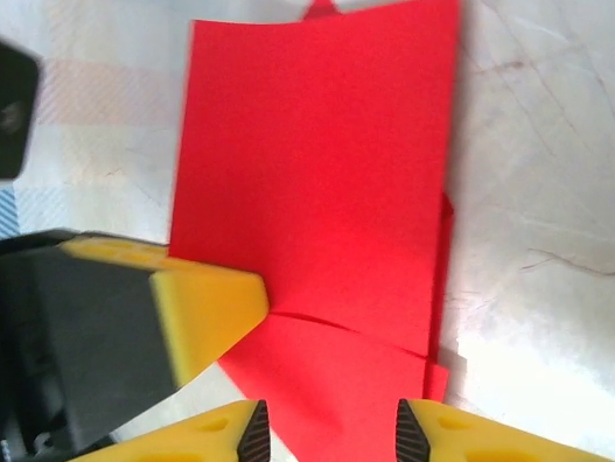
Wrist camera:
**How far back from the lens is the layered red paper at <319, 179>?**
Around 14.8 centimeters.

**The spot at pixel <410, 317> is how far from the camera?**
Around 13.5 centimeters.

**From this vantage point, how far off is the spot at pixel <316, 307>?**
Around 15.1 centimeters.

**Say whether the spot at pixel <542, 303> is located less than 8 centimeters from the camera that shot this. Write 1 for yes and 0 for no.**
0

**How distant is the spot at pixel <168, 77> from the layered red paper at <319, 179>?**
Around 13.6 centimeters.

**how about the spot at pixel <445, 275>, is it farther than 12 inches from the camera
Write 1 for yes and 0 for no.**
0

